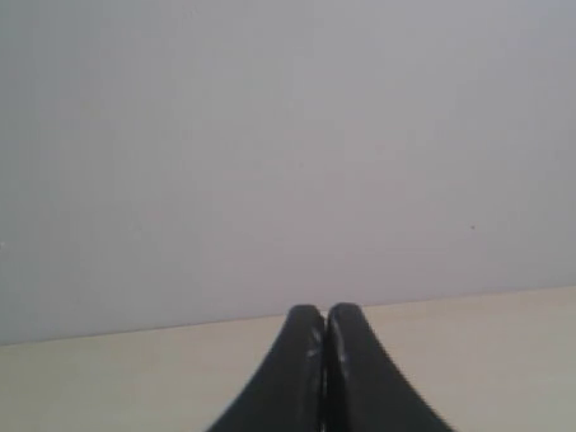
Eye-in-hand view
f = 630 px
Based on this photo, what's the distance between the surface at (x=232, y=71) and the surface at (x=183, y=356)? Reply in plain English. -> The distance is about 0.293 metres.
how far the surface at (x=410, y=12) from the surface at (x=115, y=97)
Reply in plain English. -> That's roughly 0.310 metres.
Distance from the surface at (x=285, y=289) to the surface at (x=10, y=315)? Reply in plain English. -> Estimated: 0.321 metres.
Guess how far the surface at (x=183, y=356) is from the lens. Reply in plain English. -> Maybe 0.658 metres.
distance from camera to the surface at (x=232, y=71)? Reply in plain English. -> It's roughly 0.625 metres from the lens.
